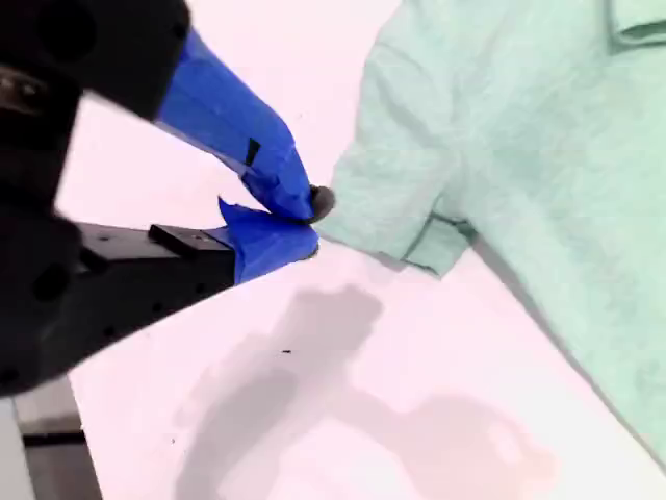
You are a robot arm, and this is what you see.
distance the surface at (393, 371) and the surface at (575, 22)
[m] 0.16 m.
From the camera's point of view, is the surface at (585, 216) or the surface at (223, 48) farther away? The surface at (223, 48).
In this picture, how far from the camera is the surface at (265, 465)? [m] 0.19 m.
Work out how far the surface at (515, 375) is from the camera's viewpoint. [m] 0.15 m.
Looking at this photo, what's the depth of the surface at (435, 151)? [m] 0.19 m.
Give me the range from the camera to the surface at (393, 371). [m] 0.18 m.
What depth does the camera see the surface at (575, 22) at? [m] 0.17 m.
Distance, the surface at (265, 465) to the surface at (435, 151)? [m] 0.16 m.
